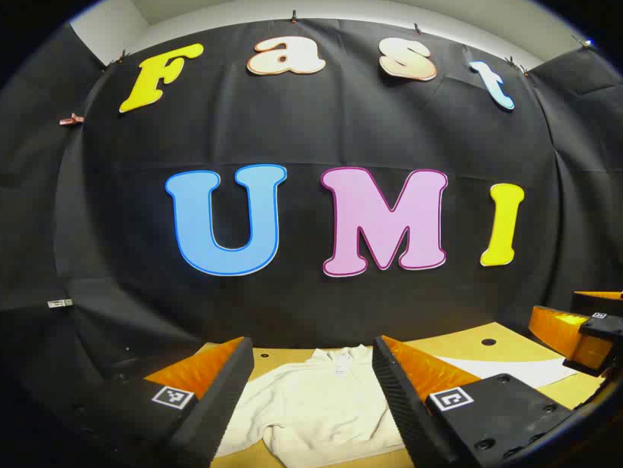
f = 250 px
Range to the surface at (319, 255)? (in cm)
62.2 cm
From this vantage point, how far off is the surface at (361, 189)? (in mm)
594 mm
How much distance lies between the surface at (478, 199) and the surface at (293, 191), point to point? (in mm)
551 mm
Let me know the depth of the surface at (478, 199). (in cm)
60.1 cm
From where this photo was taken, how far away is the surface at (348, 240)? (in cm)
60.9 cm
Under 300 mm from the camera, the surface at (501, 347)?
no
